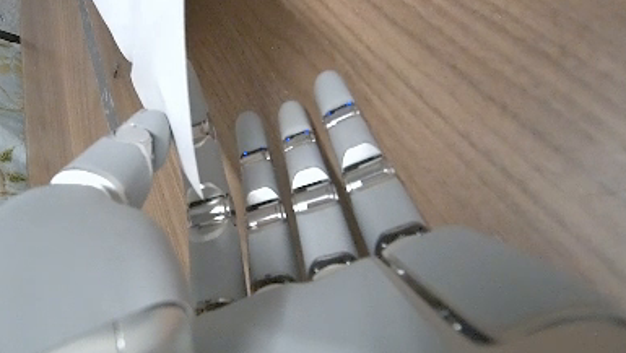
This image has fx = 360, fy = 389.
### how far away is the point at (299, 82) from the camera in this shot
In cm, please. A rough figure will do. Answer in JSON.
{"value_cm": 20}

### how far away is the point at (540, 243) from the camera in this shot
In cm, please. A rough figure will do. Answer in JSON.
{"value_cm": 13}

### how far away is the point at (238, 33) from the camera in this shot
In cm, please. A rough figure will do. Answer in JSON.
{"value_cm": 24}

### how far away is the point at (373, 111) from the camera in this shot
In cm, please. A rough figure will do. Answer in JSON.
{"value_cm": 17}

